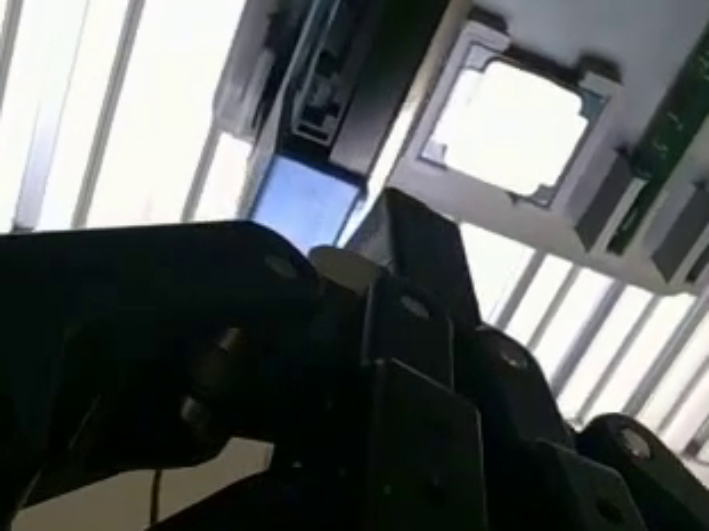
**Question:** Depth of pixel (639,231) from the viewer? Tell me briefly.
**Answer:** The estimated depth of pixel (639,231) from the camera is 12.7 inches.

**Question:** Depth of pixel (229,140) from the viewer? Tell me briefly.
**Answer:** The estimated depth of pixel (229,140) from the camera is 13.5 inches.

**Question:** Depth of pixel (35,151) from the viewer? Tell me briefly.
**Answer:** The estimated depth of pixel (35,151) from the camera is 13.6 inches.

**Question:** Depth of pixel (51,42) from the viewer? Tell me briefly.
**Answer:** The estimated depth of pixel (51,42) from the camera is 12.8 inches.

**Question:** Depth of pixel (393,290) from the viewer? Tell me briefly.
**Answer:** The estimated depth of pixel (393,290) from the camera is 4.8 inches.

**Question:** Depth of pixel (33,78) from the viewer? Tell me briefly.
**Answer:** The estimated depth of pixel (33,78) from the camera is 13.1 inches.

